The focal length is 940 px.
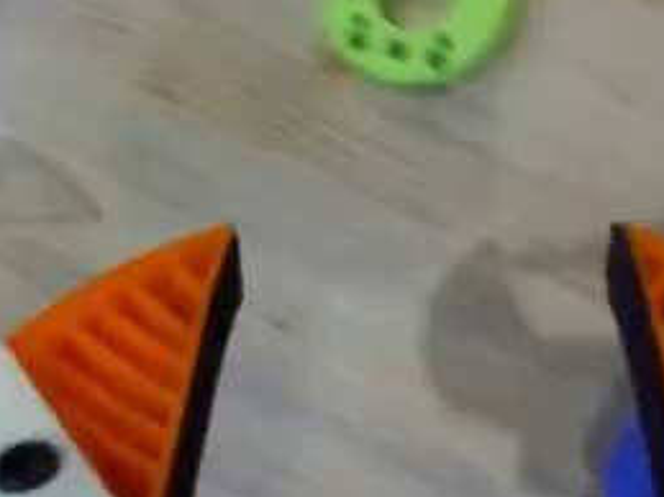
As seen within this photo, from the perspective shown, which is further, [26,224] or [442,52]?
[26,224]

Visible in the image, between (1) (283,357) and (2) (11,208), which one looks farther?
(2) (11,208)

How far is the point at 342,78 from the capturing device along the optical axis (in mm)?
448

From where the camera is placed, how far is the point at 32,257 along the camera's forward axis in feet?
1.598

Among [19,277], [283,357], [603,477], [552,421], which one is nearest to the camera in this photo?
[603,477]

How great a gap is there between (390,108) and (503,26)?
65mm

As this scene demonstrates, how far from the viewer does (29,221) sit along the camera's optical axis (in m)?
0.488

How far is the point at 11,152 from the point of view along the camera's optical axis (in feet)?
1.608

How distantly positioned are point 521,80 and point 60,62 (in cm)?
23.2

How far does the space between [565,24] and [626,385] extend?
0.551ft

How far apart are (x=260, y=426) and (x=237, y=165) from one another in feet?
0.416

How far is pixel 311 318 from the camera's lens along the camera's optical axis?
1.481 feet

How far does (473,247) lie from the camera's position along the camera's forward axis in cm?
43.2

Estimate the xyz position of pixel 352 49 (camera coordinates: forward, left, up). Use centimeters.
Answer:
(42.6, -1.0, 9.1)

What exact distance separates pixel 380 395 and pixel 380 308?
4.1cm

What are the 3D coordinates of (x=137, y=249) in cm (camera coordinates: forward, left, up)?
(47.4, 9.5, 0.0)

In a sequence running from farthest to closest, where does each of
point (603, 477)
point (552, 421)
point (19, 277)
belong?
point (19, 277) → point (552, 421) → point (603, 477)

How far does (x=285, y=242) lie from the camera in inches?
17.89

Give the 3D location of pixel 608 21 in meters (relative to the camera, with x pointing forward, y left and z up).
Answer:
(0.417, -0.127, 0.104)

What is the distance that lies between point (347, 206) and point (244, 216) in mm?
51

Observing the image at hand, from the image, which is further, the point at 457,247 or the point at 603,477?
the point at 457,247

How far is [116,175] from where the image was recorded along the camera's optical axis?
0.476 metres

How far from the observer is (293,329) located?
1.489 ft
